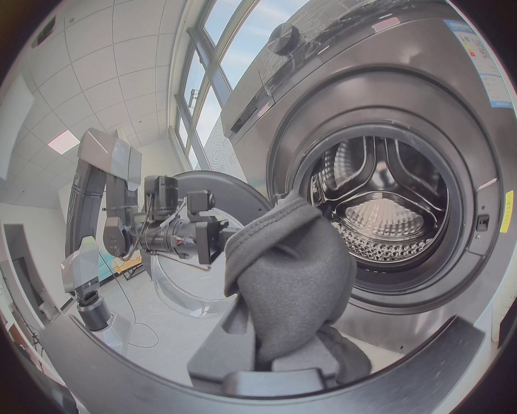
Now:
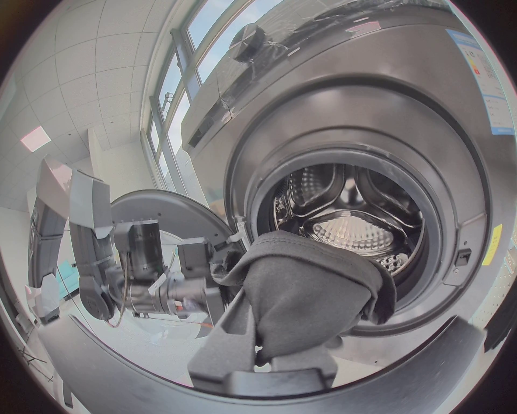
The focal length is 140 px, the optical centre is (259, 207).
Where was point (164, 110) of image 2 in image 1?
[191, 106]
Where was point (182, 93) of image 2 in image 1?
[208, 88]
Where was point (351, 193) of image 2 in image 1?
[383, 175]
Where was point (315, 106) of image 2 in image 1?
[348, 91]
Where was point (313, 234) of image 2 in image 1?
[346, 218]
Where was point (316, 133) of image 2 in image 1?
[350, 112]
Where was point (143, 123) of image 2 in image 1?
[171, 121]
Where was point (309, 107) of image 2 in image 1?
[342, 91]
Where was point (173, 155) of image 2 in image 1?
[202, 148]
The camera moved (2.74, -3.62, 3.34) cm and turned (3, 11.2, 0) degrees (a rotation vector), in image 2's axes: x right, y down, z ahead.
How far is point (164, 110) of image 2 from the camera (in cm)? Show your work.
Match in image 1: (191, 106)
Lens distortion: too large to triangulate
Depth: about 174.5 cm
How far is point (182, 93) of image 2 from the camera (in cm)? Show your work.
Match in image 1: (208, 88)
Lens distortion: too large to triangulate
Depth: about 136.9 cm
